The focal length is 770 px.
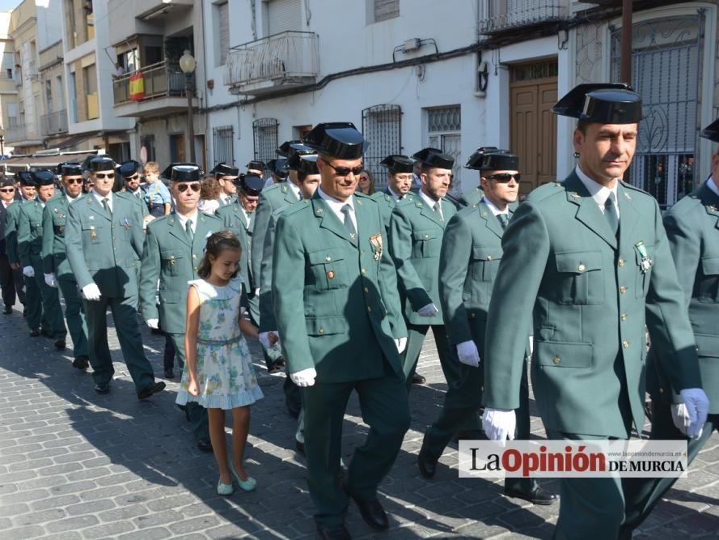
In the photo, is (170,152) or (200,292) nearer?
(200,292)

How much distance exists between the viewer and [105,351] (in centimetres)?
724

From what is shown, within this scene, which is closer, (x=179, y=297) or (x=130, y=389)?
(x=179, y=297)

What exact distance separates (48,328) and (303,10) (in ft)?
35.3

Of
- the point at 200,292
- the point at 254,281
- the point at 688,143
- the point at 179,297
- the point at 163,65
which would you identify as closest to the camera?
the point at 200,292

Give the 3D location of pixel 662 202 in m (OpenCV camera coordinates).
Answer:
(4.13, -0.91, 10.59)

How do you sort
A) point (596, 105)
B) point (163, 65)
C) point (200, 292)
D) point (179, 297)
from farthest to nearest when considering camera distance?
point (163, 65), point (179, 297), point (200, 292), point (596, 105)

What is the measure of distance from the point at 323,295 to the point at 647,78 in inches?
315

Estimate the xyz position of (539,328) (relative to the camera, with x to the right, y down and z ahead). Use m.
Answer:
(0.72, 0.23, 3.13)

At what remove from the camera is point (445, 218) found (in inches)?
231

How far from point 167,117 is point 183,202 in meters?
21.6

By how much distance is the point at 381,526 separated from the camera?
4.18 metres

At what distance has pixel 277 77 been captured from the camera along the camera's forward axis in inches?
702

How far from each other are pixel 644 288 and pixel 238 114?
1934 cm

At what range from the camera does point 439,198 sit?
589 cm

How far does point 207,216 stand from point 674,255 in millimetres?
3787

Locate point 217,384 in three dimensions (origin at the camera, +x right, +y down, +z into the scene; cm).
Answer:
(-89, 72, 482)

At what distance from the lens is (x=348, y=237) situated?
13.4ft

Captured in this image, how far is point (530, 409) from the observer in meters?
6.31

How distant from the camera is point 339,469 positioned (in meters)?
4.15

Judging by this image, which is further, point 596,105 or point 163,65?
point 163,65

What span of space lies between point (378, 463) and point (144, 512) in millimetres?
1498

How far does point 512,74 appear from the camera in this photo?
12767 mm
